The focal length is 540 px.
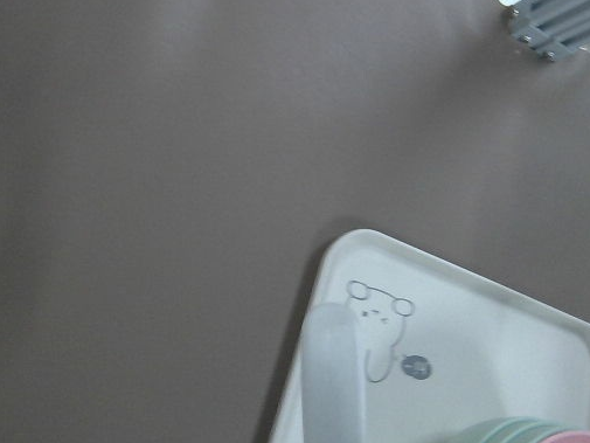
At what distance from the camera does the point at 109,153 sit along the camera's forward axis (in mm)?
318

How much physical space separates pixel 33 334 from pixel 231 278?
0.377 ft

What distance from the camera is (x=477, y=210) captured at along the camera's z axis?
45.1 cm

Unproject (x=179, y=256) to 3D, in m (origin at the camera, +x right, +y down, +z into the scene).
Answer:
(-0.070, 0.021, 0.329)

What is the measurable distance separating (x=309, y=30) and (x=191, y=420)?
0.276 m

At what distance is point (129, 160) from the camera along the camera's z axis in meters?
0.323

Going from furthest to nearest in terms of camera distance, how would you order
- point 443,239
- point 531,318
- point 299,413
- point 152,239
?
point 531,318
point 443,239
point 299,413
point 152,239

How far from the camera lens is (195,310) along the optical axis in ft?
1.082

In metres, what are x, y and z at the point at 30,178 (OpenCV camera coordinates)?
(-0.144, -0.024, 0.297)

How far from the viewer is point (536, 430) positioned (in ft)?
1.110

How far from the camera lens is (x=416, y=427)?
392 mm

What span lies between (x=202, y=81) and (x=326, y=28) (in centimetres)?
11.2

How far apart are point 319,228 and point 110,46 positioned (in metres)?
0.178

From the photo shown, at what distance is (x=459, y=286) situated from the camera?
1.406ft

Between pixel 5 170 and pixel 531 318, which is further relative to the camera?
pixel 531 318

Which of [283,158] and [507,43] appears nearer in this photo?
[283,158]

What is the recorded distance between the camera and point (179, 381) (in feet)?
1.050

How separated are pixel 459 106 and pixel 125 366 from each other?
13.00 inches

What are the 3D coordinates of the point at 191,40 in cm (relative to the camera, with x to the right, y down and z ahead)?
(-6.8, -11.8, 35.1)

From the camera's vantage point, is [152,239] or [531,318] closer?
[152,239]

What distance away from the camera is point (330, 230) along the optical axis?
38.2 centimetres

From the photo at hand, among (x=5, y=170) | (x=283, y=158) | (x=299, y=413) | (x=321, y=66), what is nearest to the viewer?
(x=5, y=170)

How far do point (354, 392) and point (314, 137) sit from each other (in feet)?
0.854
